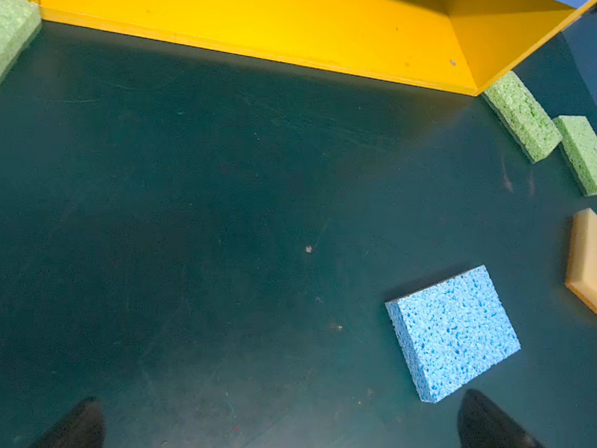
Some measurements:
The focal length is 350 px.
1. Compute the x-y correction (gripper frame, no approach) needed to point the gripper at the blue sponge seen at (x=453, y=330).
Right by 15.1 centimetres / down by 13.5 centimetres.
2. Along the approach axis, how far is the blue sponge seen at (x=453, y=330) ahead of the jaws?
15.9 centimetres.
